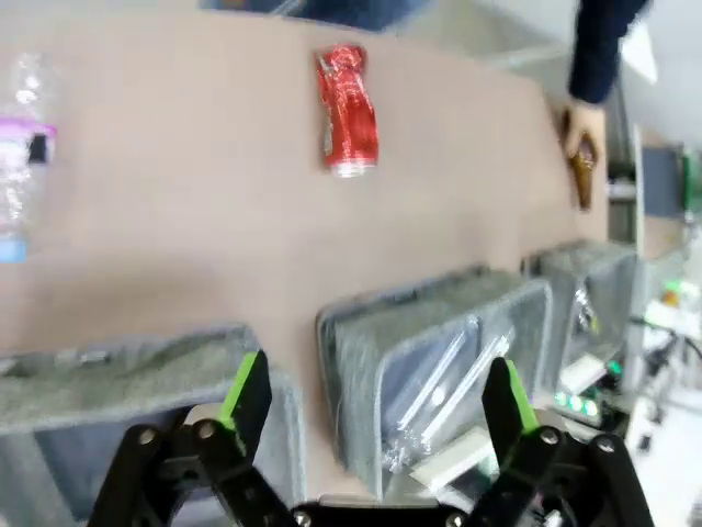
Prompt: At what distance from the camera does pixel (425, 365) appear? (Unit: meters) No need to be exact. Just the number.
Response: 0.50

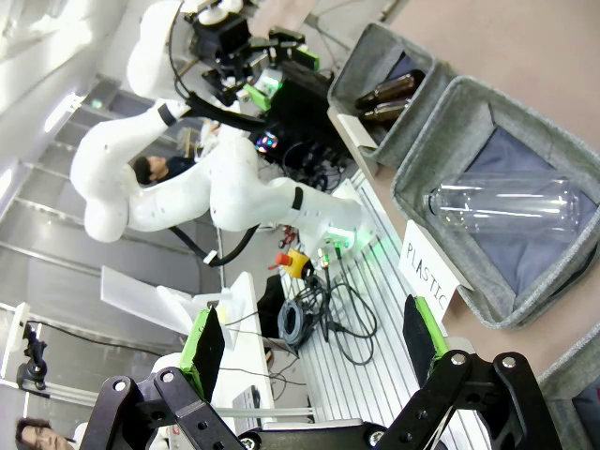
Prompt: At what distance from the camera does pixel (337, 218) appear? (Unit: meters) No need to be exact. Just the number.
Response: 0.86

